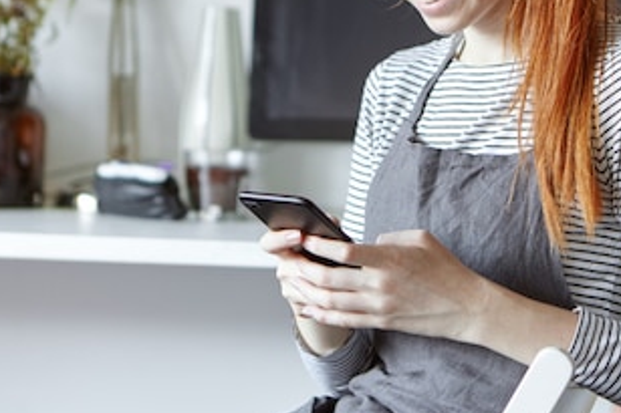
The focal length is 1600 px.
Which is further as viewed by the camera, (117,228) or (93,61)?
(93,61)

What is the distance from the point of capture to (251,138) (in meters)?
2.15

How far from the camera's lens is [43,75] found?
2.33m

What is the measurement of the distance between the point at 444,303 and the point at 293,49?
1070 mm

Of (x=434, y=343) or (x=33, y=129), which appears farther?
(x=33, y=129)

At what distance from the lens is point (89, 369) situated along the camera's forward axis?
2342 mm

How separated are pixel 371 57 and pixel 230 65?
0.19m

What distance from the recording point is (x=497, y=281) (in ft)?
3.84

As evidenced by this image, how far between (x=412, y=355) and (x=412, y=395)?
0.10 feet

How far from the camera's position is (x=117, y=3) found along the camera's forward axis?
222cm

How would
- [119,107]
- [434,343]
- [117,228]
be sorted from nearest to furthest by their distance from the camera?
1. [434,343]
2. [117,228]
3. [119,107]

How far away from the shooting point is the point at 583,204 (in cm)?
112

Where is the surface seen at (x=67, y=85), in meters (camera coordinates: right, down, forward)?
(-0.35, -0.18, 2.33)

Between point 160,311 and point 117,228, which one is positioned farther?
point 160,311

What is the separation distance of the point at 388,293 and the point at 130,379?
4.26ft

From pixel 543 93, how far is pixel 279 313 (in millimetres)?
1209

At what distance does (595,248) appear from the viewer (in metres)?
1.16

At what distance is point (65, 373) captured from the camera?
235cm

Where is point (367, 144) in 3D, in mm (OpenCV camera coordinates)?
(49, -53, 1363)

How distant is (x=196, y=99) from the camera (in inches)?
83.8

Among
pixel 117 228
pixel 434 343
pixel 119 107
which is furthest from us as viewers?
pixel 119 107

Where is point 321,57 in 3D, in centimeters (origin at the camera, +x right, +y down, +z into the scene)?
(1, -20, 212)

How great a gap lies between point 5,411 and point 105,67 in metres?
0.53
